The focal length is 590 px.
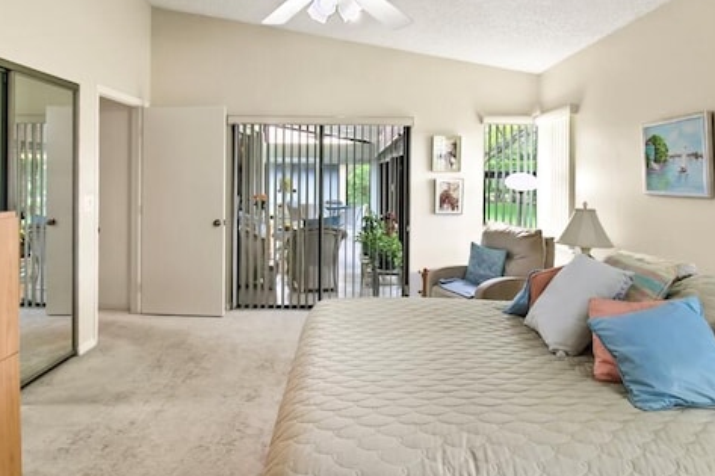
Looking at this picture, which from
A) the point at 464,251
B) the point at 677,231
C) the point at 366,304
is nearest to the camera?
the point at 366,304

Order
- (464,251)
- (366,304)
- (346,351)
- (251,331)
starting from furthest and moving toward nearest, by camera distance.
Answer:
(464,251), (251,331), (366,304), (346,351)

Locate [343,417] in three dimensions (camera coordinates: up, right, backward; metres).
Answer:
(-0.46, -0.04, -1.51)

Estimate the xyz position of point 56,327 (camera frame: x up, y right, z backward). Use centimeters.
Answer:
(-62, -210, -409)

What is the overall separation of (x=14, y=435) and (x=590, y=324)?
7.27ft

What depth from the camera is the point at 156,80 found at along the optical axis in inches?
234

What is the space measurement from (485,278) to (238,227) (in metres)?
2.62

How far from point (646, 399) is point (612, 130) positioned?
3099mm

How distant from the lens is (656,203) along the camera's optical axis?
12.2 feet

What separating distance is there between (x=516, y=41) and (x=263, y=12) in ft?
7.43

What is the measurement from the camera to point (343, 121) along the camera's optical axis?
6008mm

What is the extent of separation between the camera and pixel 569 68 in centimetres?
518

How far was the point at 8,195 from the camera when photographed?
3481mm

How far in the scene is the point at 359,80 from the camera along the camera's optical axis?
19.7 feet

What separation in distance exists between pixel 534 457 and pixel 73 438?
2.40 m

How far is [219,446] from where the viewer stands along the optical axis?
280 cm

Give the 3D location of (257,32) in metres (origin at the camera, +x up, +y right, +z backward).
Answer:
(2.06, -1.00, -5.97)

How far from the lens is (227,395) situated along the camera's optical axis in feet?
11.6

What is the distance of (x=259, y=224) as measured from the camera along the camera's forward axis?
6143 millimetres

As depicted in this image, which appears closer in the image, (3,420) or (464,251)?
(3,420)

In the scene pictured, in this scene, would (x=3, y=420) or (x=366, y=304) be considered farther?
(x=366, y=304)

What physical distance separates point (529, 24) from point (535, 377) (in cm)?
333

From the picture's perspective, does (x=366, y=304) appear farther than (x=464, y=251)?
No
